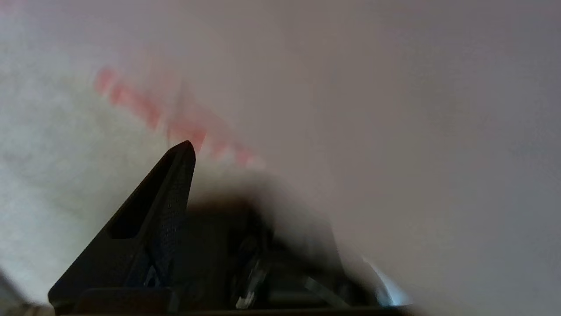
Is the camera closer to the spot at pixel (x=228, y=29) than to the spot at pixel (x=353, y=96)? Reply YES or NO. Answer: YES
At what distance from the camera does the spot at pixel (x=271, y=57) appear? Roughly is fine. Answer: I'd say 0.38 m.
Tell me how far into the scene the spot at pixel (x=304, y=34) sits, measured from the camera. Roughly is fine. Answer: The camera is 0.37 m from the spot at pixel (x=304, y=34).
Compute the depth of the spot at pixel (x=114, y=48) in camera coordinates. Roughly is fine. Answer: Roughly 0.35 m from the viewpoint.
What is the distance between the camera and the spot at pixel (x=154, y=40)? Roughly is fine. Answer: About 0.35 m from the camera.
